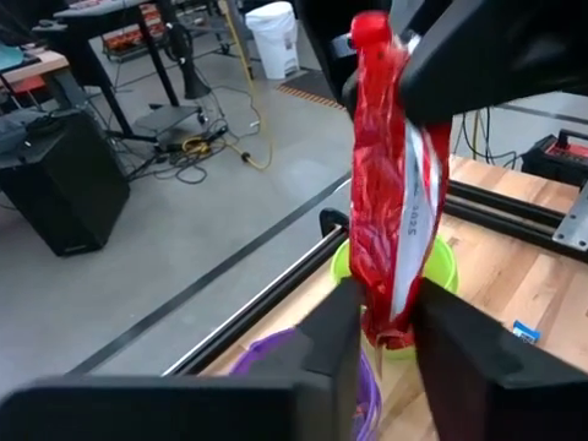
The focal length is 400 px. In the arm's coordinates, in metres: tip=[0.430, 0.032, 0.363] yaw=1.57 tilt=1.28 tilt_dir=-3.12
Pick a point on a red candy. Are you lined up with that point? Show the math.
Red candy: pixel (390, 197)
Spot straight below the gripper: (386, 293)
Error right in the image ≈ 0.002 m
Error up in the image ≈ 0.005 m
Image right, in the arm's axes = (cos(yaw), sin(yaw)) = (cos(1.57), sin(1.57)) = (0.001, 1.000)
Image up, in the arm's axes = (-sin(yaw), cos(yaw)) = (-1.000, 0.001)
Move = error right × image right + error up × image up = 0.002 × (0.001, 1.000) + 0.005 × (-1.000, 0.001) = (-0.005, 0.002) m
Goal = tip + move = (0.430, 0.032) + (-0.005, 0.002) = (0.425, 0.034) m
Distance to move = √((-0.005)² + 0.002²) = 0.005 m
Lined up (within 0.02 m)? 0.005 < 0.02, so yes
